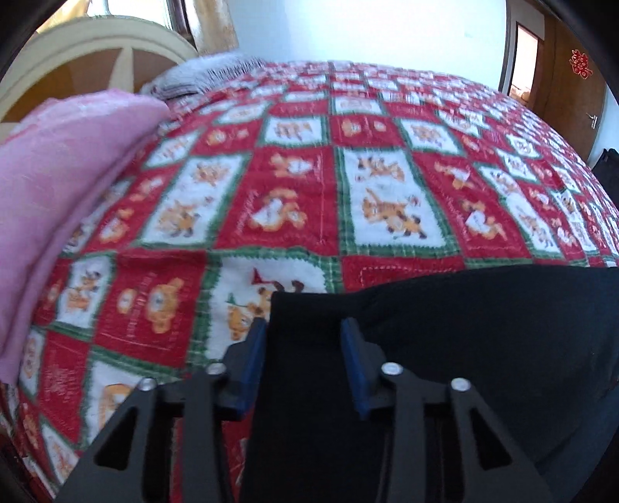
farther from camera (the spot at (x=253, y=276) vs the spot at (x=426, y=81)) = the spot at (x=426, y=81)
the spot at (x=373, y=124) observed depth = 11.2 inches
the spot at (x=289, y=132) distance from lens = 11.0 inches
range to the spot at (x=385, y=131) = 10.6 inches
